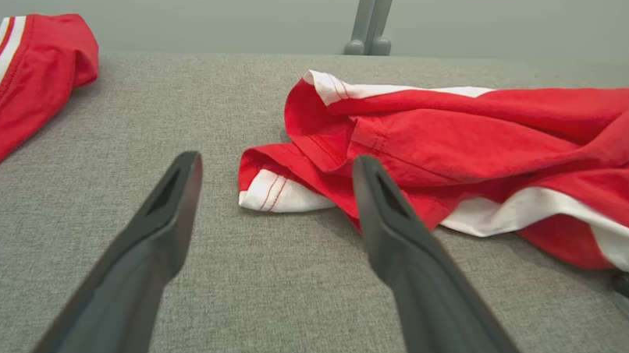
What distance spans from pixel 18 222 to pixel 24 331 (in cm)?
6.2

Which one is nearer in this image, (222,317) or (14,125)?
(222,317)

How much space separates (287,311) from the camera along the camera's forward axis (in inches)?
7.10

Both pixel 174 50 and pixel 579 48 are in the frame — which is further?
pixel 579 48

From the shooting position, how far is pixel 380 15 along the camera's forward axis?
69.3 centimetres

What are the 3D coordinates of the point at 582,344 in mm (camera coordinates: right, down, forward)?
(126, 79, 197)

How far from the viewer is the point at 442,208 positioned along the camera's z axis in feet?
0.733

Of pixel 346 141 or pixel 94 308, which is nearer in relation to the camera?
pixel 94 308

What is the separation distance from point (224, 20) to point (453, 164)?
508 mm

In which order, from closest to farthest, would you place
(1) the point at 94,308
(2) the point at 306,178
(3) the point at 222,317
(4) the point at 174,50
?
(1) the point at 94,308
(3) the point at 222,317
(2) the point at 306,178
(4) the point at 174,50

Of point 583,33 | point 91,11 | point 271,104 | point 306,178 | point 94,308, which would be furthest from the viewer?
point 583,33

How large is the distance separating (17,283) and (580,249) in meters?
0.281

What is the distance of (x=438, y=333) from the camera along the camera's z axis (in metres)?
0.069

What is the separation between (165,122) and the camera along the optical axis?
256 millimetres

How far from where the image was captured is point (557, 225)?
221mm

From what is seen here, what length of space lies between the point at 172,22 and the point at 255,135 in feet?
1.354

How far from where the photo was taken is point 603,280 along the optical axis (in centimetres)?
22.5

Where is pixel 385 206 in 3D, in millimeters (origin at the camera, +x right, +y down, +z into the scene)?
(16, 7, 93)

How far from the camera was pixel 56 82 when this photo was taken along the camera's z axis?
233 millimetres

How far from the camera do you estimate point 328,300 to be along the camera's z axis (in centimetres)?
18.8

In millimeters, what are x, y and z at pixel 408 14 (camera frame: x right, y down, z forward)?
(172, -298, 707)

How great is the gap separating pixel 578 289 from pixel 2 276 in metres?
0.289

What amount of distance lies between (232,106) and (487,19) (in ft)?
2.142
